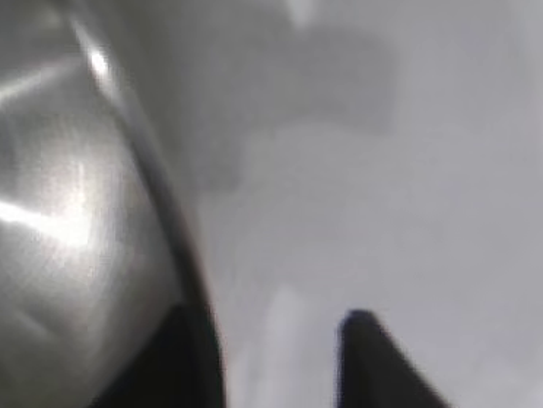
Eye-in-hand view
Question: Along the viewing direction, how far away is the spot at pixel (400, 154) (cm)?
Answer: 22

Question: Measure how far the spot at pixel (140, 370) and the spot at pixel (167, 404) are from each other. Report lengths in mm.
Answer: 9

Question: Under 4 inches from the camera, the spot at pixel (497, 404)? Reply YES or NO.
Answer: NO

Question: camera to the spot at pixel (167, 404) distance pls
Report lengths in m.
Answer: 0.09

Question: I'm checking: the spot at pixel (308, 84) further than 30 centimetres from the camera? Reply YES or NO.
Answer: NO

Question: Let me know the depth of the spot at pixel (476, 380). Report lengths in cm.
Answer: 24

